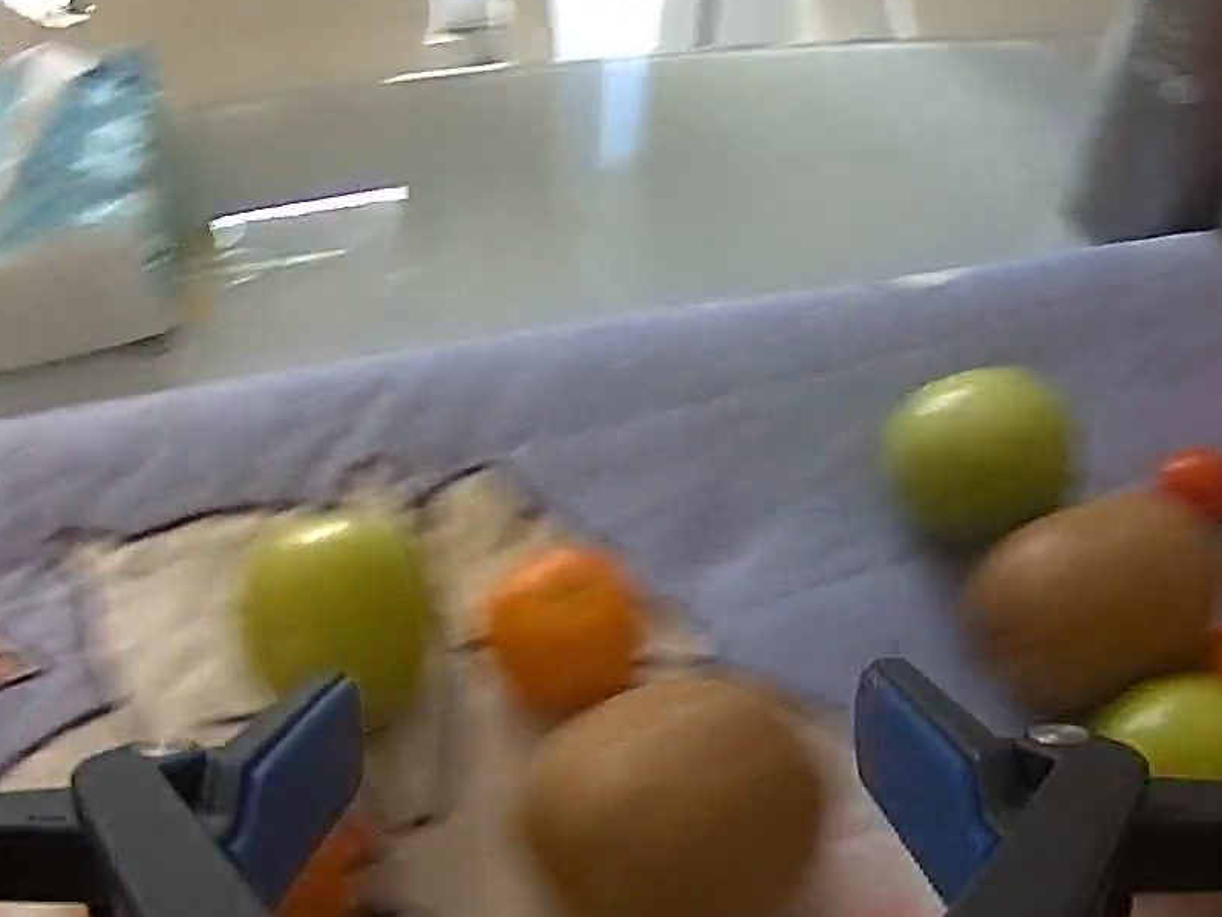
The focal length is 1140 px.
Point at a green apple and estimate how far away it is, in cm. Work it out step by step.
Location: (337, 588)
Opposite edges: (241, 596), (429, 631)
Apparent span = √((429 − 241)² + (631 − 596)²) = 191 px
True span ≈ 4.2 cm
Depth = focal length × true span / apparent span = 1140 × 4.2 / 191 = 25.1 cm
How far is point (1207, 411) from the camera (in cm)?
34.4
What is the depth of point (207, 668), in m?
0.263
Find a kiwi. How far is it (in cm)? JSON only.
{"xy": [668, 810], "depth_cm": 20.6}
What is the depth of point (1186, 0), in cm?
36.6
